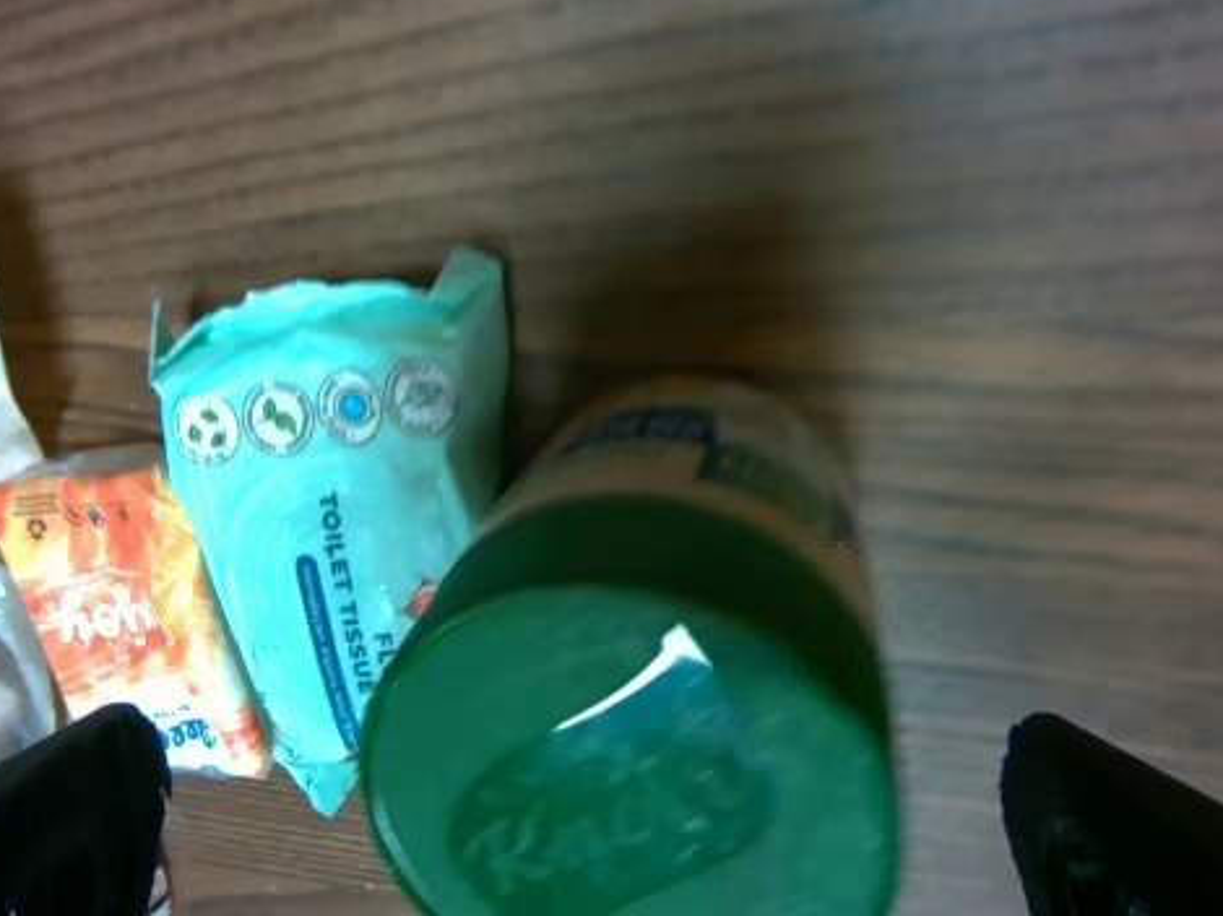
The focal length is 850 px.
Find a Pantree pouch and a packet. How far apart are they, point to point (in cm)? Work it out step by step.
Pantree pouch: at (329, 386), depth ≈ 15.7 cm
Packet: at (92, 526), depth ≈ 17.4 cm
Gap across the image ≈ 6.2 cm
Depth gap = 17.4 - 15.7 = 1.7 cm
Straight-line distance = sqrt(gap across the image^2 + depth gap^2) = sqrt(6.2^2 + 1.7^2) = 6.4 cm
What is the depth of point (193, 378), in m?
0.161
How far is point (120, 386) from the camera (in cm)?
19.4
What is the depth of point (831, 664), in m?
0.090
